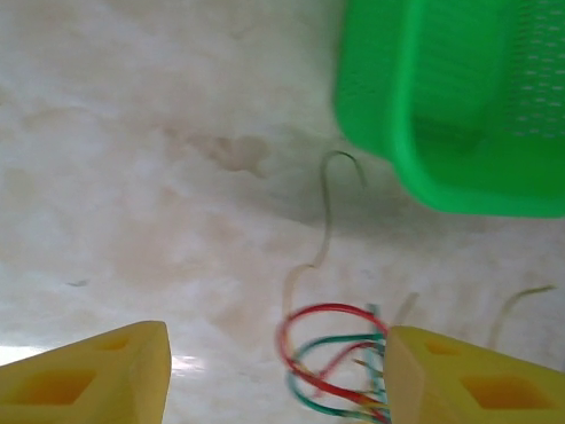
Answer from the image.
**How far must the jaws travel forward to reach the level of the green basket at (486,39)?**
around 0.368 m

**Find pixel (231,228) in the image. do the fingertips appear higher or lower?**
lower

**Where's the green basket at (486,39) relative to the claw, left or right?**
right

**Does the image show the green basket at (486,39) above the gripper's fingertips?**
yes

